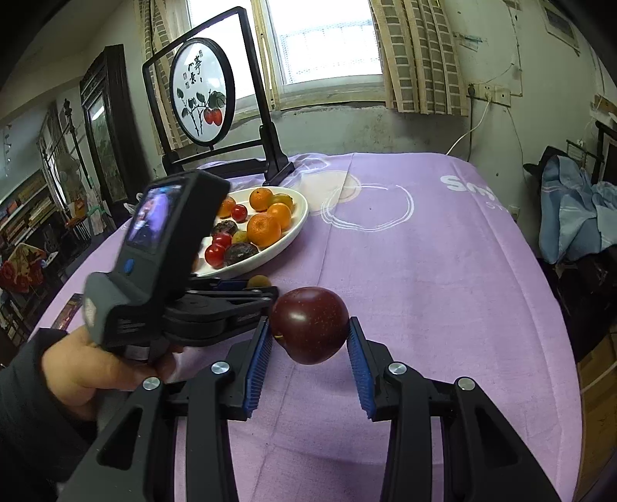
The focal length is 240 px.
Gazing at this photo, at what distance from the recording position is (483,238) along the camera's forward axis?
0.251 metres

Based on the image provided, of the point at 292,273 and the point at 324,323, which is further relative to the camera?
the point at 292,273

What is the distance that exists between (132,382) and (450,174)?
55.1 centimetres

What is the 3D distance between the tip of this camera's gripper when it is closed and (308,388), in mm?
74

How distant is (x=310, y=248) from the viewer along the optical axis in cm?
30.7

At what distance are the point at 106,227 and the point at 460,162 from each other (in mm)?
2312

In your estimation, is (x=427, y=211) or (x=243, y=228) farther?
(x=243, y=228)

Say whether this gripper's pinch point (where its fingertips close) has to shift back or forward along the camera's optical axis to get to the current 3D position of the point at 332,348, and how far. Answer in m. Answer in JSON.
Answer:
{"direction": "back", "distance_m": 0.026}

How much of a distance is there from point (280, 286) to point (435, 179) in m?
0.349

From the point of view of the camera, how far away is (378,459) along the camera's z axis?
114 millimetres

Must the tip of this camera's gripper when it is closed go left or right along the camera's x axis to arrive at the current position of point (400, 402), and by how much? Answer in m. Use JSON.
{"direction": "right", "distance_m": 0.027}

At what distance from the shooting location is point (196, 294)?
0.443ft

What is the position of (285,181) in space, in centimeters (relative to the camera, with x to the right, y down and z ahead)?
(-5.5, -18.7, 51.9)

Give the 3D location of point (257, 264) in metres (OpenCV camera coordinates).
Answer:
(-0.061, 0.001, 0.269)

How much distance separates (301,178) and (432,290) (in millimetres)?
375

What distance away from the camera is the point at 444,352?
16.3cm

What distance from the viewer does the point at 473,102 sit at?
65.8 centimetres

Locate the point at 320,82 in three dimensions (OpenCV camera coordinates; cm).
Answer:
(5.1, -85.1, 88.6)

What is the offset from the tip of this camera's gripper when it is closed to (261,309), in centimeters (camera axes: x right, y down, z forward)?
(-3.4, -0.5, 2.9)

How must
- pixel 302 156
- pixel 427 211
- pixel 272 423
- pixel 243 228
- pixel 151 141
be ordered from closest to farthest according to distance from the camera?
1. pixel 272 423
2. pixel 427 211
3. pixel 243 228
4. pixel 302 156
5. pixel 151 141

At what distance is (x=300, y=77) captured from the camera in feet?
2.967

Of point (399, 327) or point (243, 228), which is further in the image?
point (243, 228)

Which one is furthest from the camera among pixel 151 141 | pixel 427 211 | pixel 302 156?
pixel 151 141

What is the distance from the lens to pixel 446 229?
277mm

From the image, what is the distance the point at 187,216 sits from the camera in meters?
0.116

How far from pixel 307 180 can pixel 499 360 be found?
0.453 m

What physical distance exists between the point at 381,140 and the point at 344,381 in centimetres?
106.8
